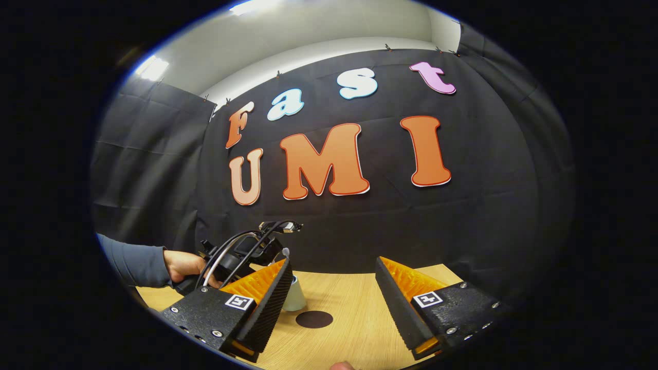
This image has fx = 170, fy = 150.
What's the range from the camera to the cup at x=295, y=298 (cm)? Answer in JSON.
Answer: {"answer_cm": 32.2}
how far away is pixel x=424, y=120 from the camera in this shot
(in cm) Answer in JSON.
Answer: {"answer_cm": 48.2}
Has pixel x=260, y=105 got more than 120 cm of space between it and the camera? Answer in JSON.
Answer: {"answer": false}
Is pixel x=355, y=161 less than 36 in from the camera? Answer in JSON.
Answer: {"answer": true}
